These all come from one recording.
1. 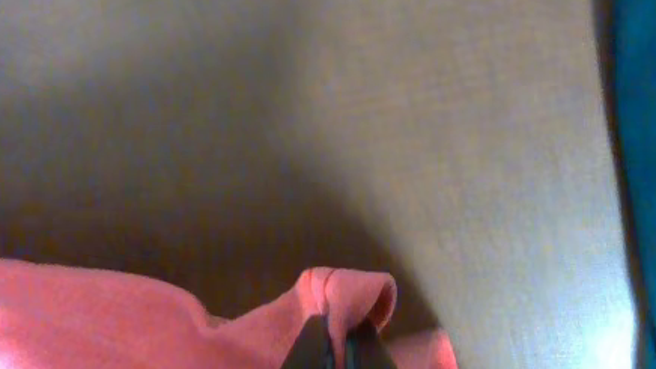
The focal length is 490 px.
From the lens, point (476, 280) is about 184 millimeters away.
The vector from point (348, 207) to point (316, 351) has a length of 119 millimeters.
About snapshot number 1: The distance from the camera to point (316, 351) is 77 millimeters.
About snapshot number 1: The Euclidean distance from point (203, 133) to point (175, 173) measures 23 millimeters.
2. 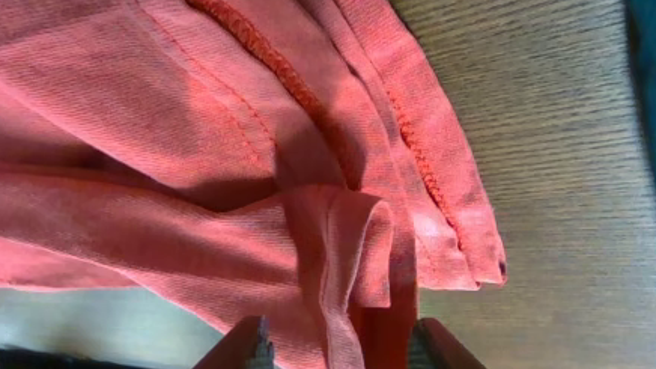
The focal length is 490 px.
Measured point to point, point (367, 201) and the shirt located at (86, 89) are 74 millimeters apart.
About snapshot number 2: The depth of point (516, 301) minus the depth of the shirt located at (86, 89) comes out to 69 millimeters.
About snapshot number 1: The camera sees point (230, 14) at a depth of 198 millimeters.
